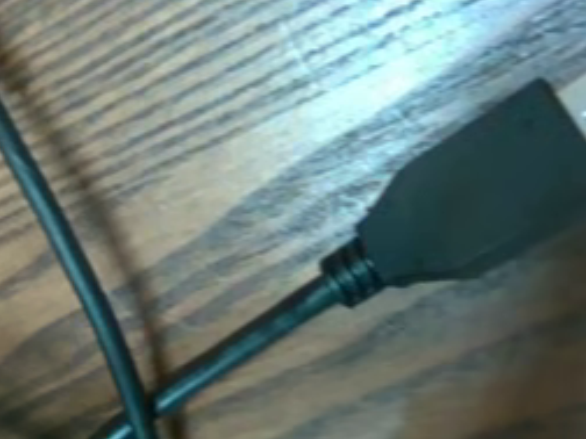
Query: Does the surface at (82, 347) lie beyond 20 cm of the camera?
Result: no
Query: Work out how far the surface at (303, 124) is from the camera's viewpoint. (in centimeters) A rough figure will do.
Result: ~11 cm
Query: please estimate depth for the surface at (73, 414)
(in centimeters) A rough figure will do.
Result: ~13 cm
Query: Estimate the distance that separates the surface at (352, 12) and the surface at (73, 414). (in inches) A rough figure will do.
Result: ~3 in
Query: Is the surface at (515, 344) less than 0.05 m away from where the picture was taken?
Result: no
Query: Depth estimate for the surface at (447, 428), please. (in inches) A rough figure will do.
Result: ~4 in
